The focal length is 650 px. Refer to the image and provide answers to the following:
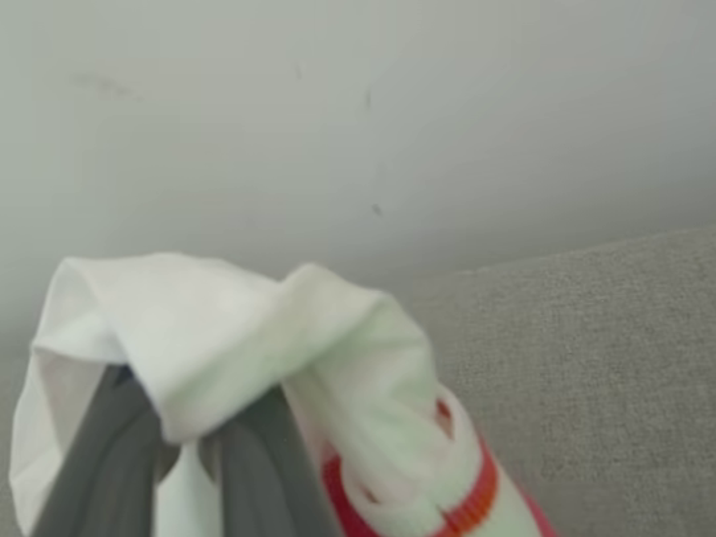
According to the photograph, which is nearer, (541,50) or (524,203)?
(541,50)

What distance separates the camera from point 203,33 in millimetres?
366

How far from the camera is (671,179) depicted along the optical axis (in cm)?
43.1

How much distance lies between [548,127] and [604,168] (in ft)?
0.150

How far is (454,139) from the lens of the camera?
0.417m

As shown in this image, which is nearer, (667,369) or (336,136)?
(667,369)

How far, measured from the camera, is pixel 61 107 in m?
0.396

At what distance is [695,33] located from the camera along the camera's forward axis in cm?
36.8

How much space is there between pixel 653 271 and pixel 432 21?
186 millimetres

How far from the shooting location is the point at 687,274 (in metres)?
0.248

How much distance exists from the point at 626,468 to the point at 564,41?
251 millimetres

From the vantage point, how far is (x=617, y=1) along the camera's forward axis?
0.359m

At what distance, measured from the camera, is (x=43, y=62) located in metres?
0.375

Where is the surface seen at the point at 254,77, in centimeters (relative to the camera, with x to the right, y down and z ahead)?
(-6.1, -11.6, 38.6)

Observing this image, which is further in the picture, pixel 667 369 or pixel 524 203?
pixel 524 203

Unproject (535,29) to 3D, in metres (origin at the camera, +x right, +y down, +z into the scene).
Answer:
(0.091, -0.127, 0.371)

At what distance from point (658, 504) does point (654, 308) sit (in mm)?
72

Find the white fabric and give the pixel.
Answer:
(201, 330)
